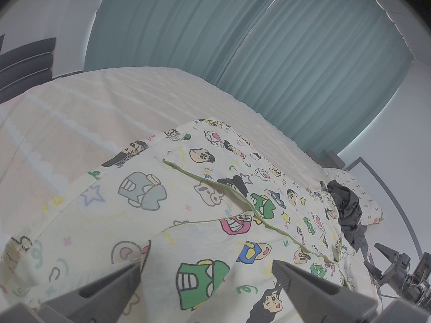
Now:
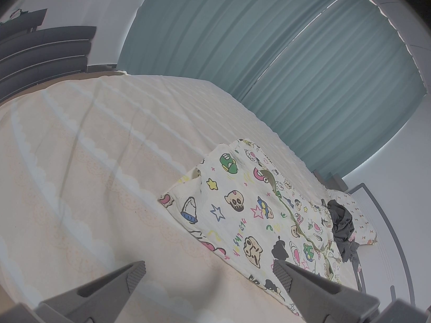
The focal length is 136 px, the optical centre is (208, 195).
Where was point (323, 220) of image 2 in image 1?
[326, 210]
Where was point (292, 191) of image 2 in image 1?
[282, 178]
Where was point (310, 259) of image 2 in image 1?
hidden
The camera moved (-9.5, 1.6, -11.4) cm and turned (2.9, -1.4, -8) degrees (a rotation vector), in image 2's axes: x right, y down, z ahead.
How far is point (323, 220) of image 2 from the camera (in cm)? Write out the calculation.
Match in image 1: (326, 210)
Lens distortion: too large to triangulate
Estimated depth ≈ 44.6 cm
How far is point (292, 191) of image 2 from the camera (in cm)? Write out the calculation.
Match in image 1: (282, 178)
Lens distortion: too large to triangulate
Estimated depth ≈ 44.3 cm
